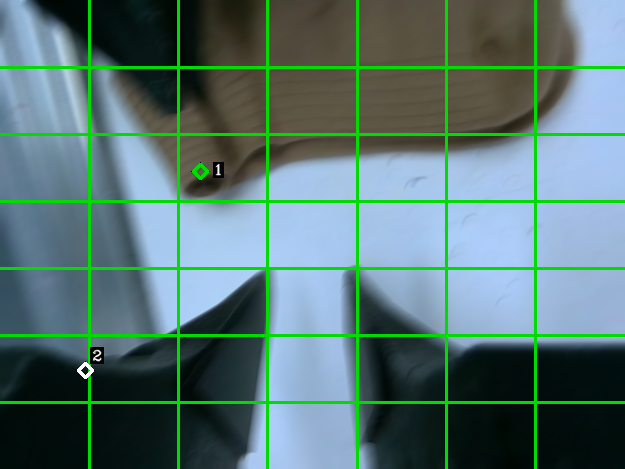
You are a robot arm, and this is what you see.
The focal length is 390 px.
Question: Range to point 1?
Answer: Around 19.2 centimeters.

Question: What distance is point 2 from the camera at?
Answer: Around 4.1 centimeters.

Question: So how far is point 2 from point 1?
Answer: Around 16.2 centimeters.

